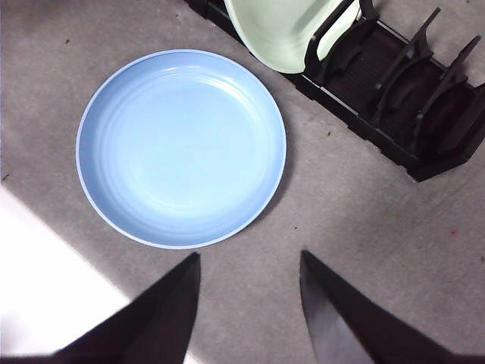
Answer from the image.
the black rack z-depth: 36.4 cm
the blue plate breadth: 19.9 cm
